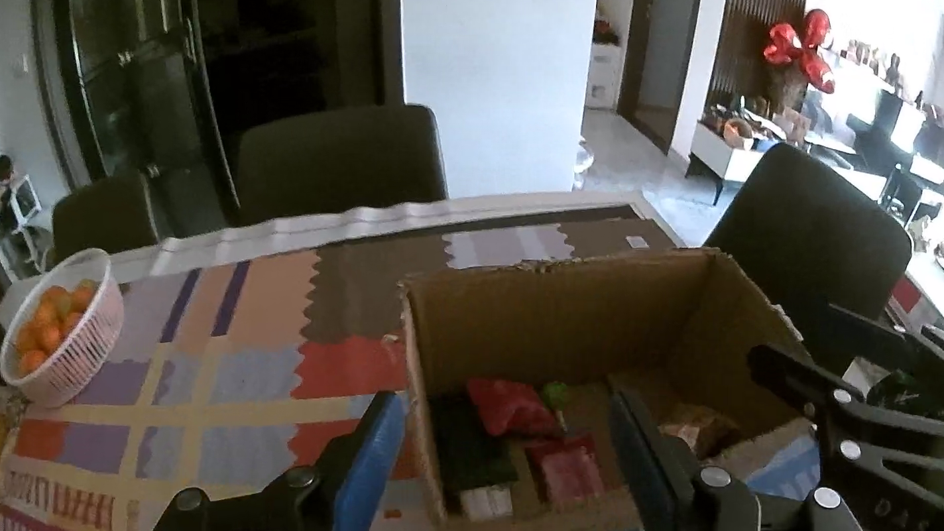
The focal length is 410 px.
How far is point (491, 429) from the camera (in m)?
0.281
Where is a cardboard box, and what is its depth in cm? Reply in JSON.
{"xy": [671, 323], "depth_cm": 32.1}
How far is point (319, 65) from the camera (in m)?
1.192
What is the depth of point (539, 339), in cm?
29.6
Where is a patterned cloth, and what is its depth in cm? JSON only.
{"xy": [233, 370], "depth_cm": 34.9}
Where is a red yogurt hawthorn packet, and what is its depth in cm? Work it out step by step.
Location: (509, 406)
Endpoints: (514, 382), (514, 432)
Size in the image = 432 - 382 = 50 px
Physical size ~ 3.8 cm
Distance from the camera = focal length * physical size / size in the image = 410 * 3.8 / 50 = 31.2 cm
